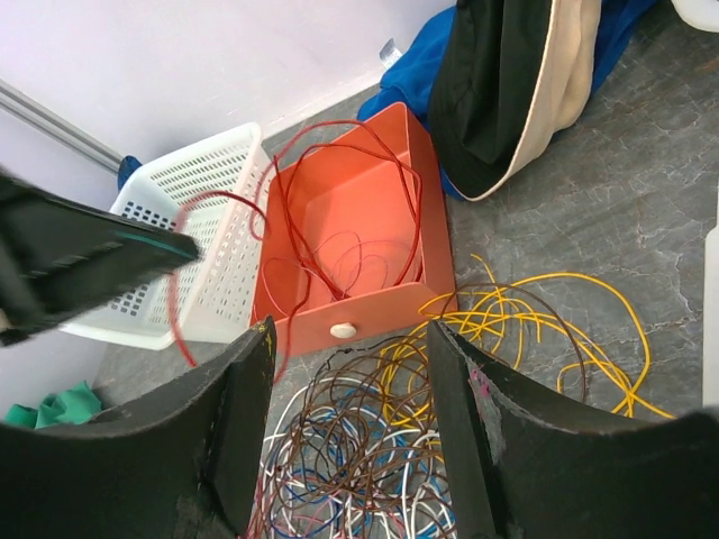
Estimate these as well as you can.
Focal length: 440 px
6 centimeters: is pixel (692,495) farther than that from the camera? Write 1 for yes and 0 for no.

0

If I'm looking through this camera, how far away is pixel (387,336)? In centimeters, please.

It's roughly 37.8 centimeters from the lens.

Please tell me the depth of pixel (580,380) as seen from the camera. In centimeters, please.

It's roughly 27.4 centimeters from the lens.

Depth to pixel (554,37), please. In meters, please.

It's about 0.240 meters away.

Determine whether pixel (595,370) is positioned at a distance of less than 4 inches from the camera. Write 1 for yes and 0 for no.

0

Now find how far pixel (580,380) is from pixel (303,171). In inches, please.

Close to 13.4 inches.

